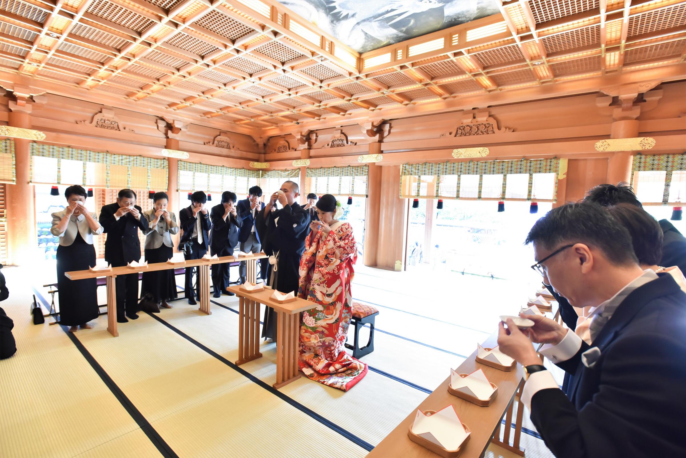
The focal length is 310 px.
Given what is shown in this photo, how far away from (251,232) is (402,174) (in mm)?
3636

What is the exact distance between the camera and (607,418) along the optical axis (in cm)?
71

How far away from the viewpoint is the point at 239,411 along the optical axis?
235 cm

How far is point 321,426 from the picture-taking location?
221cm

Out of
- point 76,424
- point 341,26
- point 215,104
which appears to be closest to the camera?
point 76,424

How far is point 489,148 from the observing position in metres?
5.95

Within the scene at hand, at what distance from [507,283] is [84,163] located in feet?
31.2

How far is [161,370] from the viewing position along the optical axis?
114 inches

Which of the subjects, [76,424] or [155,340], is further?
[155,340]

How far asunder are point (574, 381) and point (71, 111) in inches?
357

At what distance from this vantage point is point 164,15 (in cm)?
359

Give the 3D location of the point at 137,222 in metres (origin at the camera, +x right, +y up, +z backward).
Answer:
(-2.73, 0.08, -4.14)

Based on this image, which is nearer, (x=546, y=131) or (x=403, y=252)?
(x=546, y=131)

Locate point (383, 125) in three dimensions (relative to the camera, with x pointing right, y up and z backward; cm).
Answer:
(96, 247, -744)

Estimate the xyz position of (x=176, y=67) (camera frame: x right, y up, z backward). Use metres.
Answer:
(-2.72, 2.64, -5.09)

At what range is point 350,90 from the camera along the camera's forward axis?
5883 millimetres

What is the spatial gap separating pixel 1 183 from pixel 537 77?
32.1 ft

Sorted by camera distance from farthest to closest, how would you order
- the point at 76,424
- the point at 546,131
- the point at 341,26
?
1. the point at 546,131
2. the point at 341,26
3. the point at 76,424

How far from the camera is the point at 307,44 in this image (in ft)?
13.6

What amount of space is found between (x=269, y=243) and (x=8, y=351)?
2595mm

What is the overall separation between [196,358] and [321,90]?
16.1ft

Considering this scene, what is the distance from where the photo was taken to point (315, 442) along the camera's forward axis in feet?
6.76

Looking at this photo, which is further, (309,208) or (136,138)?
(136,138)
